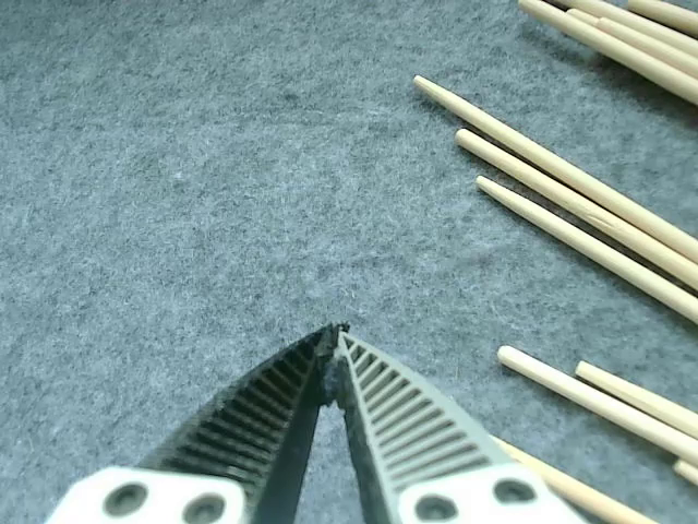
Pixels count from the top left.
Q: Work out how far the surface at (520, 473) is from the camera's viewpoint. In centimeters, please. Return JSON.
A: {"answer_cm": 7.6}
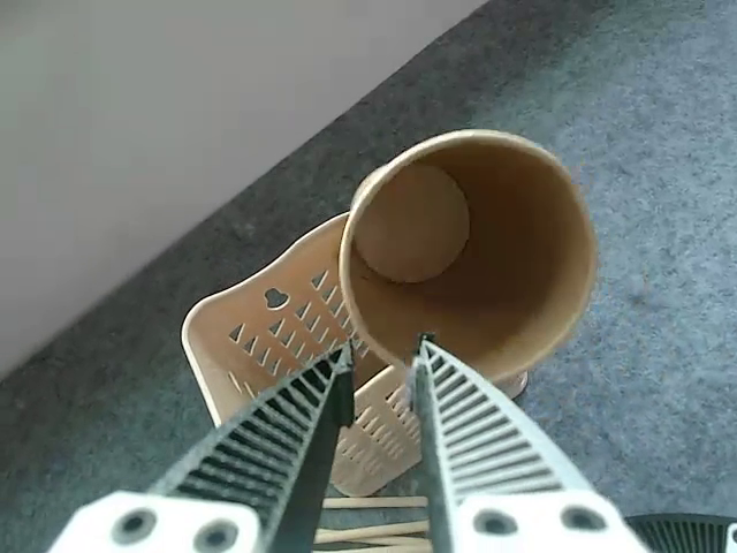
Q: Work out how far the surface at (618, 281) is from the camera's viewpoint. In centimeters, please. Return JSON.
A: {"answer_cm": 35.7}
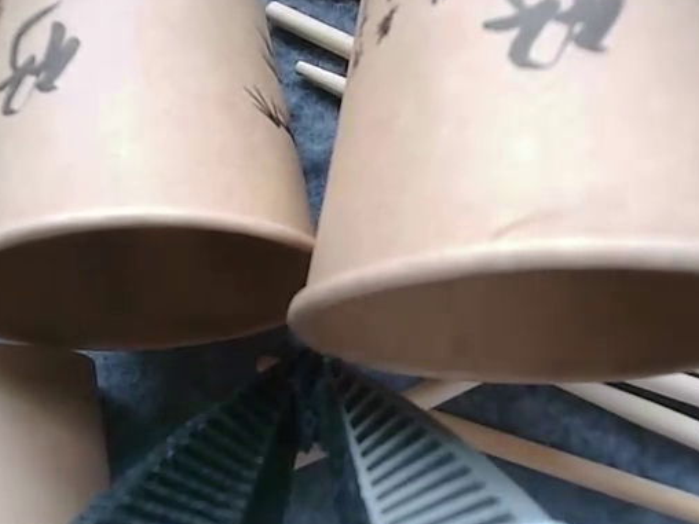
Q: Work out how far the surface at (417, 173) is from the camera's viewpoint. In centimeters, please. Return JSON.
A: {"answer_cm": 8.2}
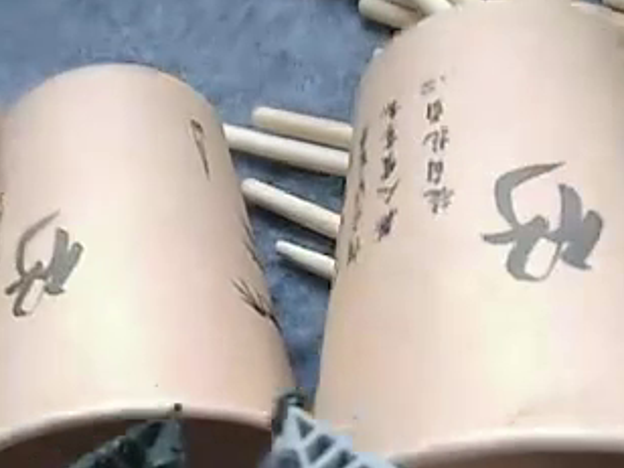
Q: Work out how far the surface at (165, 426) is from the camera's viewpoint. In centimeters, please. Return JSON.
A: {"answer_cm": 13.1}
